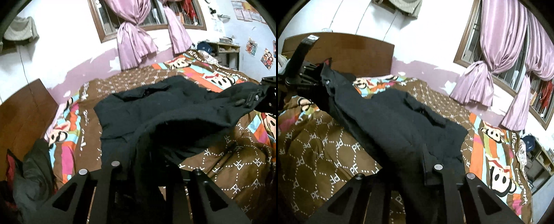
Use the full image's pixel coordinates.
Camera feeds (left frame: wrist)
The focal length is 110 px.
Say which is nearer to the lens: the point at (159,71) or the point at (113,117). The point at (113,117)
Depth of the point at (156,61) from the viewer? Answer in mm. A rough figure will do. ~1245 millimeters
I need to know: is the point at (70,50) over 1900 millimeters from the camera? No
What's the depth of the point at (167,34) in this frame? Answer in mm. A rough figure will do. ~1064 millimeters
